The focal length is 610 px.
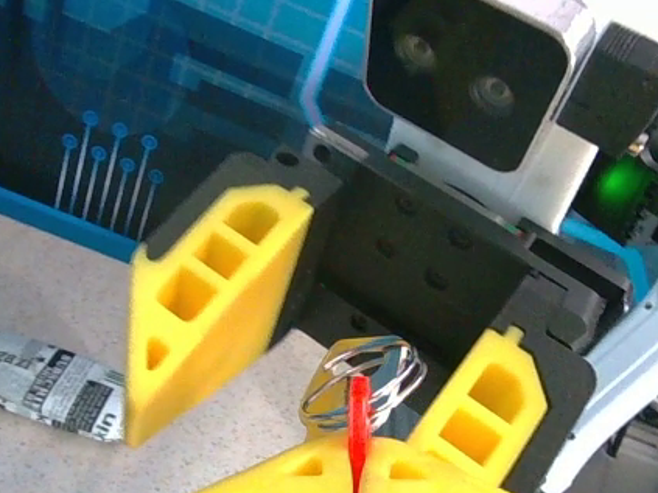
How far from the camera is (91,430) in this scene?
19.51 inches

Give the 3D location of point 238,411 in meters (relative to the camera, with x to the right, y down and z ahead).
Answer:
(-0.088, 0.162, 0.595)

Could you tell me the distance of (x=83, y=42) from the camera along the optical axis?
2.229 feet

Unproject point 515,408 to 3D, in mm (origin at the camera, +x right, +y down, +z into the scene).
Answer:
(39, 34, 125)

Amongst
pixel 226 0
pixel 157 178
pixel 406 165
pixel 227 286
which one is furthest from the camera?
pixel 157 178

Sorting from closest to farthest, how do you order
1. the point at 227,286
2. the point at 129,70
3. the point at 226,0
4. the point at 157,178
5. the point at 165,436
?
1. the point at 227,286
2. the point at 165,436
3. the point at 226,0
4. the point at 129,70
5. the point at 157,178

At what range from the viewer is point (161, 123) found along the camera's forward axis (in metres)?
0.711

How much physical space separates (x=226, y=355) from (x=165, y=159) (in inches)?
24.47

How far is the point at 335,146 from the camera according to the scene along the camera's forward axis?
0.536 ft

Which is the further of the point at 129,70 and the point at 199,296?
the point at 129,70

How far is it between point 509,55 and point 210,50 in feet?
1.982

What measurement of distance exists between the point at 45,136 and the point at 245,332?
2.245 ft

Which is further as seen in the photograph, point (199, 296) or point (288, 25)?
point (288, 25)

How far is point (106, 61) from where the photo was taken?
685 millimetres

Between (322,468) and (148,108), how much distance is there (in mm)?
685

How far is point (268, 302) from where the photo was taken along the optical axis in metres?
0.155

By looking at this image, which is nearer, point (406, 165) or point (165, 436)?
point (406, 165)

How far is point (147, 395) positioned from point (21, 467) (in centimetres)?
42.7

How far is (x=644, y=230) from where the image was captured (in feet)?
0.758

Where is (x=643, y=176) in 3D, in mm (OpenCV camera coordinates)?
(119, -27, 226)

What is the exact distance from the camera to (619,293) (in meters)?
0.151

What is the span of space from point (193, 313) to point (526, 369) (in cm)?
7.4

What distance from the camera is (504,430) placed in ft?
0.394
